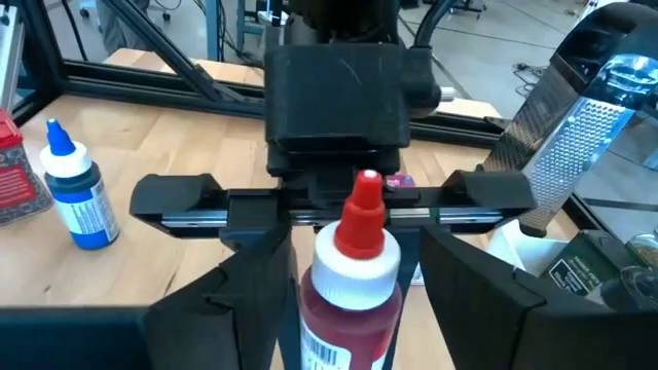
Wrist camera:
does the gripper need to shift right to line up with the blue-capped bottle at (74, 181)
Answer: nope
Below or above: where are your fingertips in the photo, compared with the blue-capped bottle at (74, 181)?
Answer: below
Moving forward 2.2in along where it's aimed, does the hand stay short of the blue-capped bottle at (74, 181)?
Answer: yep
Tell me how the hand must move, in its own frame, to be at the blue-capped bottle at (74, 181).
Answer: left 7.8in, down 1.2in, forward 5.3in
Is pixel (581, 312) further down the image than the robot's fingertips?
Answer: yep
